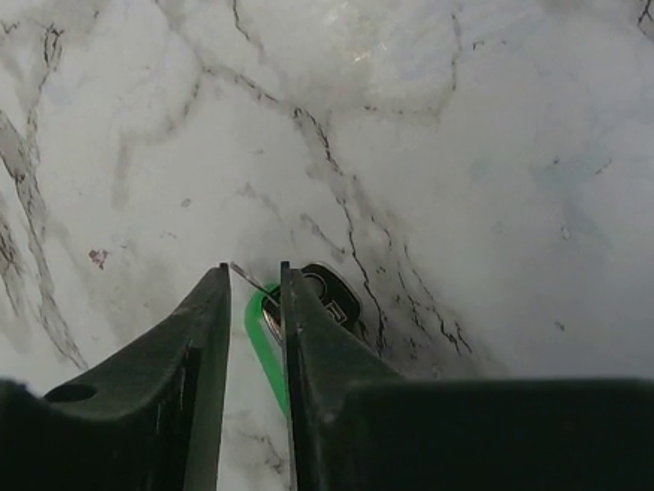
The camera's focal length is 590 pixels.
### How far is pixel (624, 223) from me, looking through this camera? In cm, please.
~12.4 cm

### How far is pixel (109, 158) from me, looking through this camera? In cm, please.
~17.5 cm

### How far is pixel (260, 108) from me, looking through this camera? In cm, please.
~15.0 cm

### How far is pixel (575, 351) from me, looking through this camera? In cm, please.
~13.5 cm

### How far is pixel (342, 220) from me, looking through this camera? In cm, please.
~14.9 cm

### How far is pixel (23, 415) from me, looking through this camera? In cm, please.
~3.5 cm

